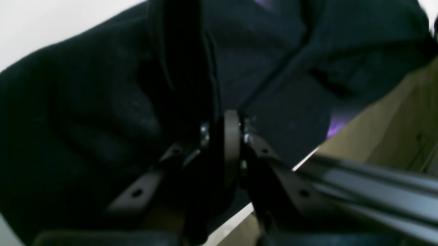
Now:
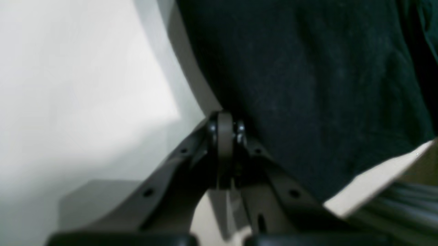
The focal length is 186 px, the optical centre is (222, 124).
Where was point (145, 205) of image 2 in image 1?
on the gripper
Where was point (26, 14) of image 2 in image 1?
out of view
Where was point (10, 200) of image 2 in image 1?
out of view
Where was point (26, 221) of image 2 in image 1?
out of view
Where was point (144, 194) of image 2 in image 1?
on the gripper
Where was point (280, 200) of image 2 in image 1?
on the gripper
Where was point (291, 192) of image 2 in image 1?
on the gripper
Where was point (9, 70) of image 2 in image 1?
out of view
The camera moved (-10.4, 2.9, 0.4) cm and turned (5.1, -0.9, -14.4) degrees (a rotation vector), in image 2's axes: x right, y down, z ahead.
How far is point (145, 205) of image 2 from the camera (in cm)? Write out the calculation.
In image 1: it moves with the camera, so can't triangulate
Depth by eye ≈ 5.8 cm
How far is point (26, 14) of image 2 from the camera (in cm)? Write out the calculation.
In image 1: out of view, so can't triangulate
Depth by eye ≈ 9.3 cm
